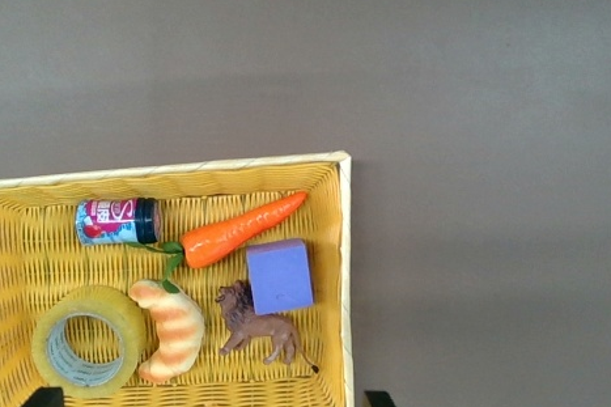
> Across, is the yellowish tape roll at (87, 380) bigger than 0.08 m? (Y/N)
Y
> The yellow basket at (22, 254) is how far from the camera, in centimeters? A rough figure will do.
around 56 cm
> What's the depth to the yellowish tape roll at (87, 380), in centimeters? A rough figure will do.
around 54 cm
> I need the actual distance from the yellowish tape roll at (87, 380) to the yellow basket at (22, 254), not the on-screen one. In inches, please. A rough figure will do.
around 6 in
